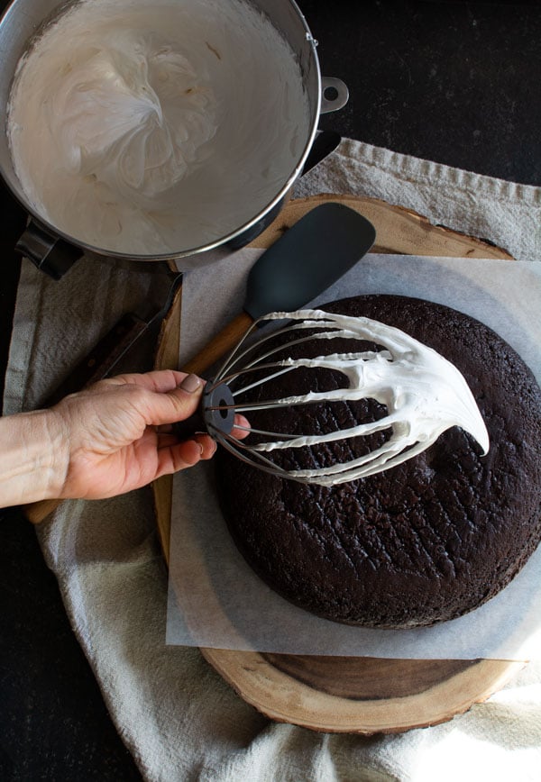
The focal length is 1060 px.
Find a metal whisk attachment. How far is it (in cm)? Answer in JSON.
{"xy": [364, 377], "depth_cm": 61.1}
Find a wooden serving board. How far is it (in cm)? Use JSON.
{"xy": [349, 678], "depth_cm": 70.2}
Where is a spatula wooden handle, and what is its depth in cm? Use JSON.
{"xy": [219, 345], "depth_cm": 71.7}
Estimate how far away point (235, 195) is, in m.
0.682
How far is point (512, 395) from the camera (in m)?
0.699
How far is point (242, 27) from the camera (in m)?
0.686
